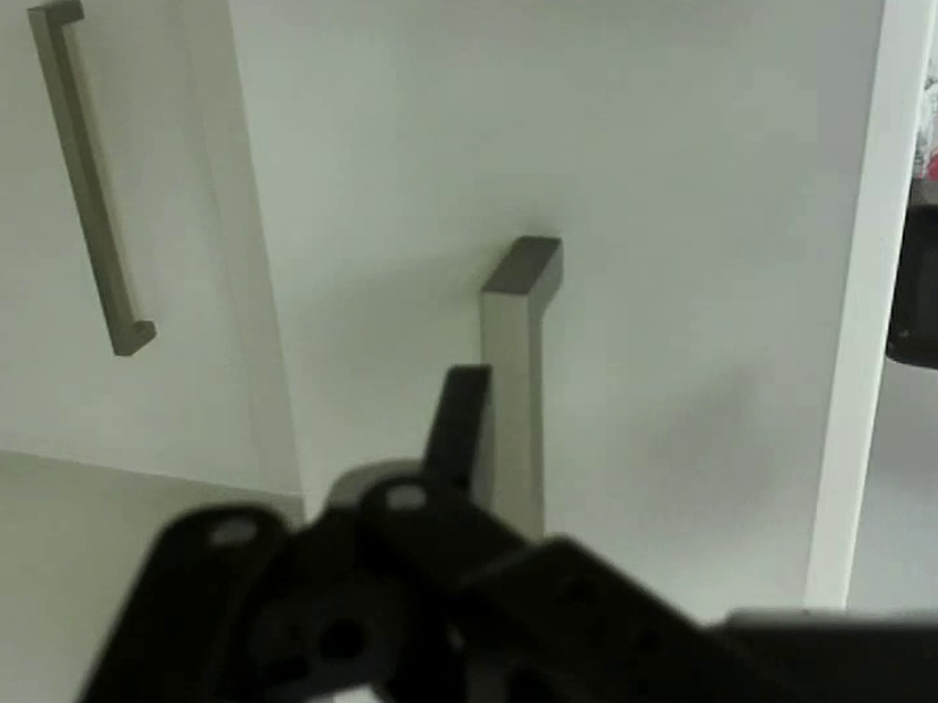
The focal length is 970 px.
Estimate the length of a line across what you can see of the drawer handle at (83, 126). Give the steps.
Actual size ~ 25.7 cm
Opposite edges: (52, 2), (139, 348)
Size in the image = sqrt((139 - 52)**2 + (348 - 2)**2) = 357 px
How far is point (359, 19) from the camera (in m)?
0.235
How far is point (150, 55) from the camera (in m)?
0.627
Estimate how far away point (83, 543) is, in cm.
77.3
